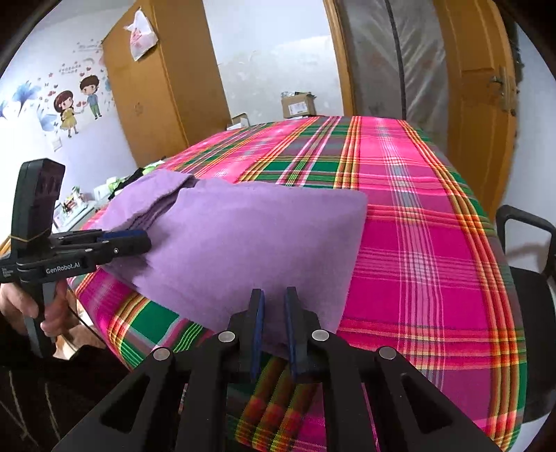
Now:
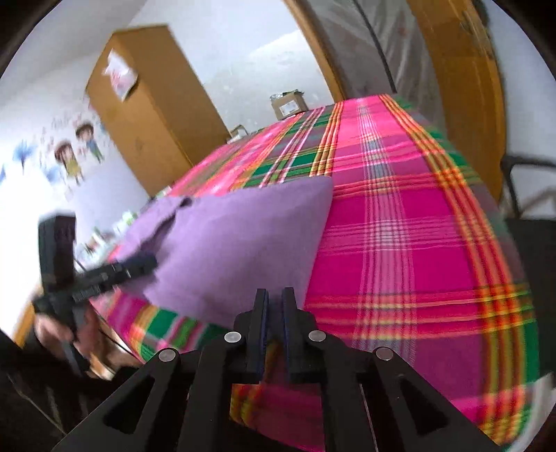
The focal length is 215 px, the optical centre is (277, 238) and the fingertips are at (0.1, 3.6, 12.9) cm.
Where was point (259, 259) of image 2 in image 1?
[288, 268]
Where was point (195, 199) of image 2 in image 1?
[200, 181]
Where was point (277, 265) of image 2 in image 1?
[311, 279]
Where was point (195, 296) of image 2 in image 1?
[202, 296]
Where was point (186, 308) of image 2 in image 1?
[190, 311]
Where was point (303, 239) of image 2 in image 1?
[342, 256]
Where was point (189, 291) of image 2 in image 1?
[194, 289]
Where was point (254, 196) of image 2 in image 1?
[283, 196]
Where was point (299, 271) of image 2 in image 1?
[335, 290]
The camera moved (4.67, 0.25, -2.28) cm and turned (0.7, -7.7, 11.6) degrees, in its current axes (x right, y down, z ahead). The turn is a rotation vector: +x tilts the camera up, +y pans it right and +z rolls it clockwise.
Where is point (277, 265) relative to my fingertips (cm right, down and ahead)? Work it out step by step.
In image 1: (311, 279)
Lens distortion: small
With the camera's turn undone = (311, 279) rotated by (-0.7, 7.7, -11.6) degrees = (350, 272)
Shift in x = 350 - 277 = 73 px
Pixels from centre = 350 - 277 = 73 px
Depth = (focal length * move right - pixels from centre * move ahead) / shift = (215 * 4.67 - 73 * (-2.28)) / 73 = (1004.05 - (-166.44)) / 73 = 1170.49 / 73 = 16.0 cm
Right of the camera = (x - centre x) * depth / focal length = (277 - 277) * 16.0 / 215 = 0.0 cm
Down from the camera = (y - centre y) * depth / focal length = (265 - 238) * 16.0 / 215 = 2.0 cm
From the fingertips = (right, down, depth) - fingertips = (0.0, 2.0, 16.0) - (0.1, 3.6, 12.9) = (-0.1, -1.6, 3.1) cm
Is that point where the fingertips would close? no
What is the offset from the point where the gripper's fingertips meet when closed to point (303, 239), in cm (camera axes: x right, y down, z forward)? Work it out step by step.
In image 1: (342, 256)
Lens distortion: small
With the camera's turn undone = (342, 256) rotated by (-0.7, 7.7, -11.6) degrees = (378, 242)
Shift in x = 378 - 303 = 75 px
Pixels from centre = 378 - 277 = 101 px
Depth = (focal length * move right - pixels from centre * move ahead) / shift = (215 * 4.67 - 101 * (-2.28)) / 75 = (1004.05 - (-230.28)) / 75 = 1234.33 / 75 = 16.5 cm
Right of the camera = (x - centre x) * depth / focal length = (303 - 277) * 16.5 / 215 = 2.0 cm
Down from the camera = (y - centre y) * depth / focal length = (239 - 238) * 16.5 / 215 = 0.1 cm
From the fingertips = (right, down, depth) - fingertips = (2.0, 0.1, 16.5) - (0.1, 3.6, 12.9) = (1.9, -3.5, 3.6) cm
Is that point where the fingertips would close? no
